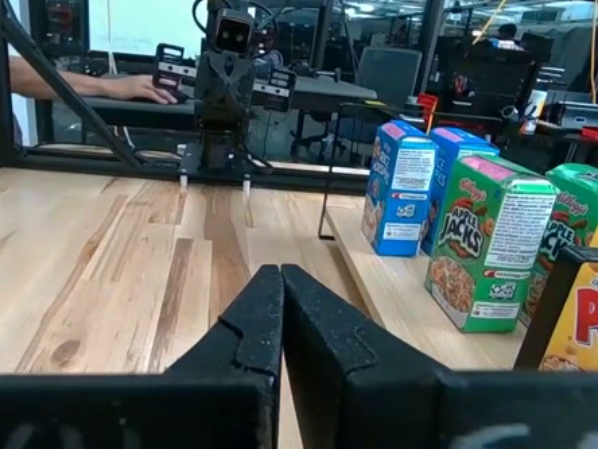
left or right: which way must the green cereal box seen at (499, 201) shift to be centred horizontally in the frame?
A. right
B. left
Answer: B
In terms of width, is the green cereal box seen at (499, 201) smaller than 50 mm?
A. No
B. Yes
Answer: A
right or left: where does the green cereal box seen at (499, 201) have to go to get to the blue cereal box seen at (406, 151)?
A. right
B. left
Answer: B
